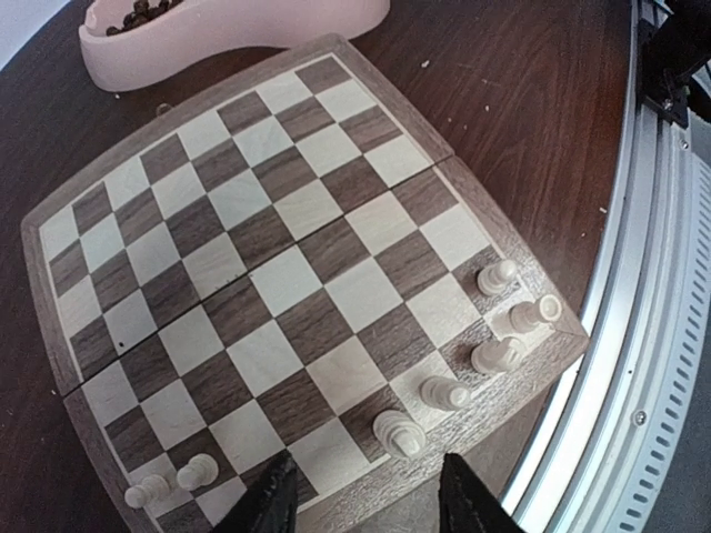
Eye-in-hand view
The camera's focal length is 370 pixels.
Looking at the pink bowl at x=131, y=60 and the board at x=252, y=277, the one closer to the robot's fingers is the board.
